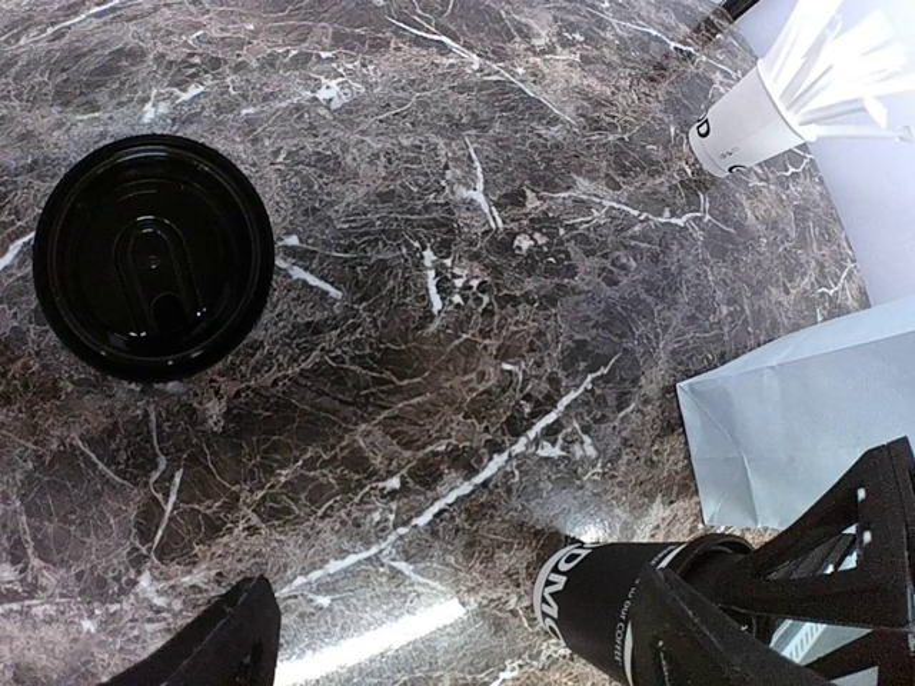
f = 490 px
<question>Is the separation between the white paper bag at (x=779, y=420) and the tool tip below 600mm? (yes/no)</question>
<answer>Yes</answer>
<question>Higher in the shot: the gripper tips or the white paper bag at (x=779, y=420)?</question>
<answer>The white paper bag at (x=779, y=420)</answer>
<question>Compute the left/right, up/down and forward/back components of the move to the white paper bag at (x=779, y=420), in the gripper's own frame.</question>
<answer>Right: 199mm / down: 55mm / forward: 147mm</answer>
